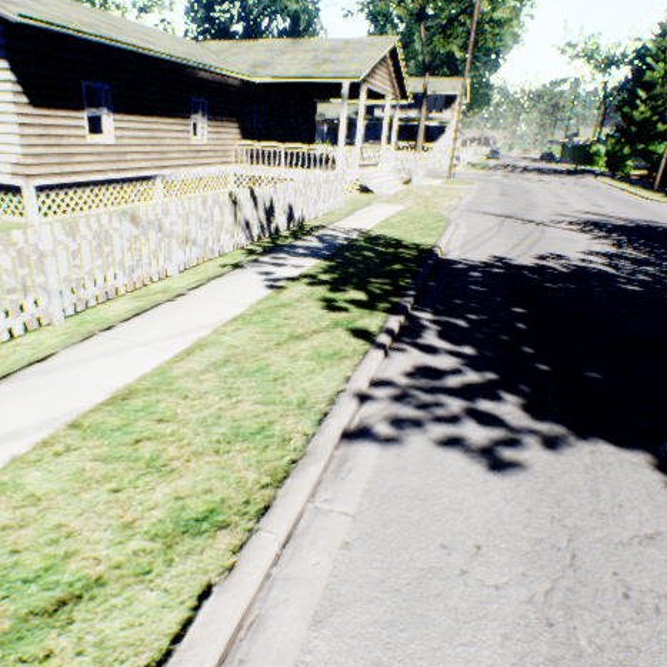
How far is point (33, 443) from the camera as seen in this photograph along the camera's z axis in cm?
349

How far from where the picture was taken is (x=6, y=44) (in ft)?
30.9

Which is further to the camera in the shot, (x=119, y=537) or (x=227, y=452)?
(x=227, y=452)

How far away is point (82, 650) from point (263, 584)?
38.3 inches

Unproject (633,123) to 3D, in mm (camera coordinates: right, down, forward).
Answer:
(39671, -28176, 62917)

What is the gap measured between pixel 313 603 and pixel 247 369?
2588mm

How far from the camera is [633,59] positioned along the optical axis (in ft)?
256

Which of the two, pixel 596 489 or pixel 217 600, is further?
pixel 596 489

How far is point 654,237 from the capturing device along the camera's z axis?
14691mm

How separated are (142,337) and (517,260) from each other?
8.66 m

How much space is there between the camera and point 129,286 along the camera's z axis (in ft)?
22.4

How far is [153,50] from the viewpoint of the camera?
470 inches

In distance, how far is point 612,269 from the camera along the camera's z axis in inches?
417

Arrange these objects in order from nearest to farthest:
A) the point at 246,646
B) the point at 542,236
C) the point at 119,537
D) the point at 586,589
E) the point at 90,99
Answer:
the point at 246,646 < the point at 119,537 < the point at 586,589 < the point at 542,236 < the point at 90,99

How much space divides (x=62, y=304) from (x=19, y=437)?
270 centimetres

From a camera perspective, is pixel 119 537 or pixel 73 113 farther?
pixel 73 113

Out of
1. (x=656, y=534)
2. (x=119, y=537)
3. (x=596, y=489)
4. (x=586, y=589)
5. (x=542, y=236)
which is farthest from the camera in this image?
(x=542, y=236)

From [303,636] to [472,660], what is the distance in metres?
0.87

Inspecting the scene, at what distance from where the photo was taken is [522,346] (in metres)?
6.28

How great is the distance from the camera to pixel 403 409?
4.64 metres

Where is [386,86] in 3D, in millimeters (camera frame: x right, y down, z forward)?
(2548, -12256, 22221)

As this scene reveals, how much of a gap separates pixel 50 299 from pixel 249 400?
328 centimetres

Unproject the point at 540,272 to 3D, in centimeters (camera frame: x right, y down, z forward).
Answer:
(431, -132, 996)
